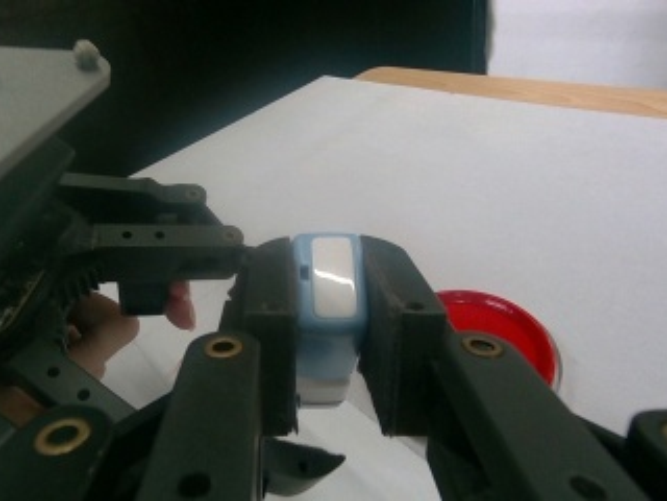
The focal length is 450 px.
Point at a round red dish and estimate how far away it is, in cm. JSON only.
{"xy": [482, 312], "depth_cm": 22.1}
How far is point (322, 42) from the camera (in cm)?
119.6
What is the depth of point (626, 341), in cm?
20.5
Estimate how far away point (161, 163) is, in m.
0.499
